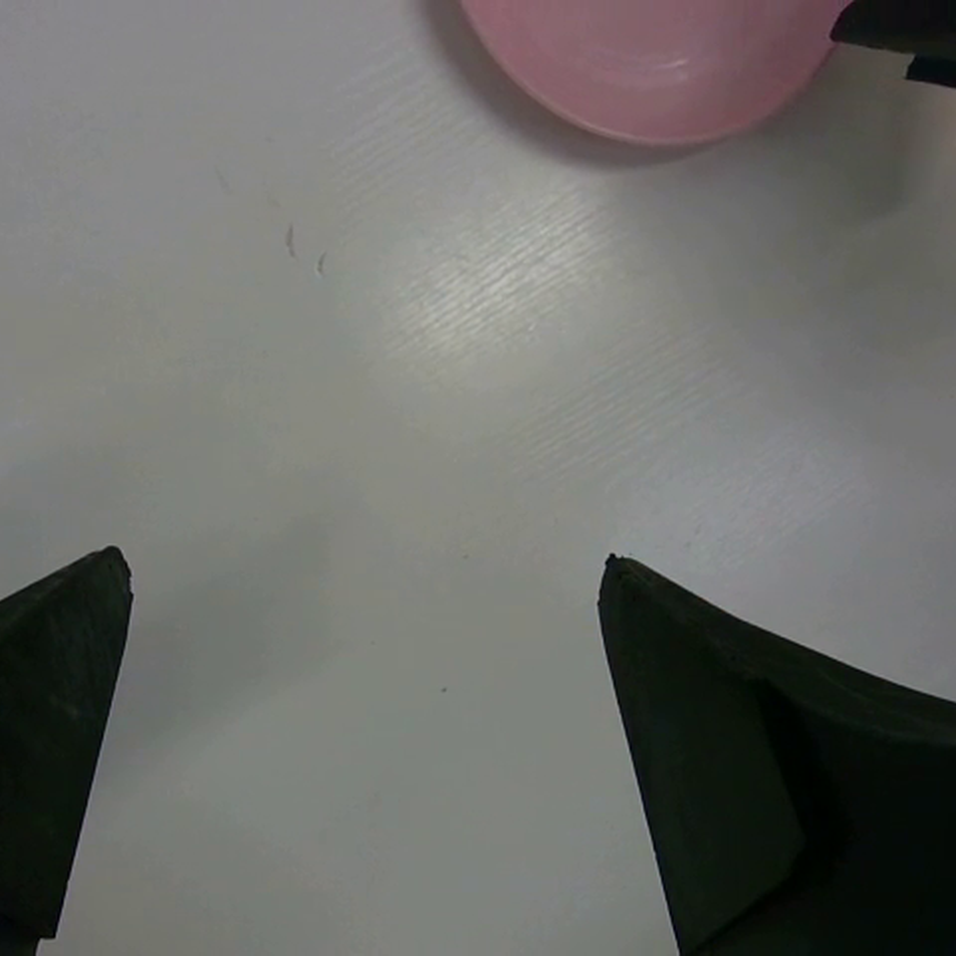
Which way should I jog the tool to line it up with the pink plate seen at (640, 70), left or right? right
How far forward, along the gripper's axis, is the pink plate from the tips of the jaws (centimetres)? 29.2 centimetres
